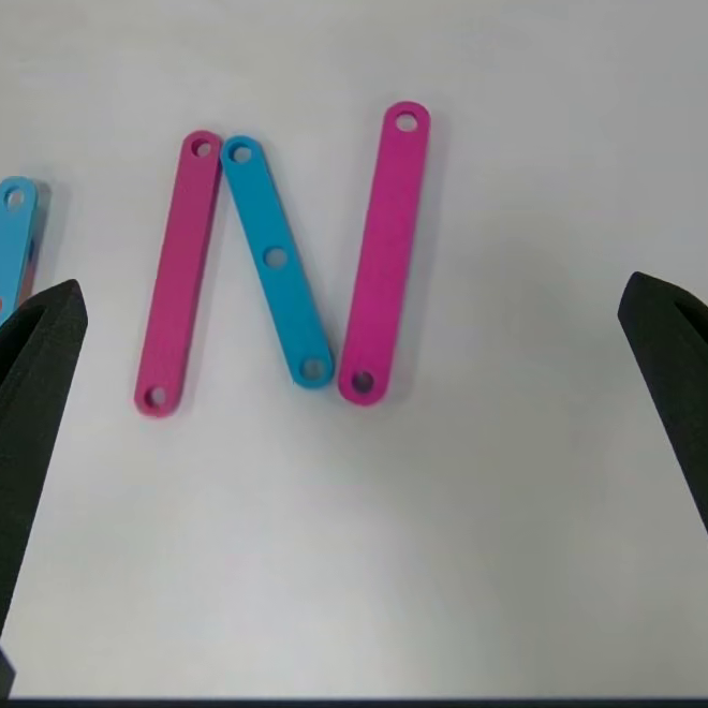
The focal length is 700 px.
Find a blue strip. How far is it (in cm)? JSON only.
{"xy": [300, 334], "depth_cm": 28.4}
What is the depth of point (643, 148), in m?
0.291
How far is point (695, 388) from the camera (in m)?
0.102
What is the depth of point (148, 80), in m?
0.327
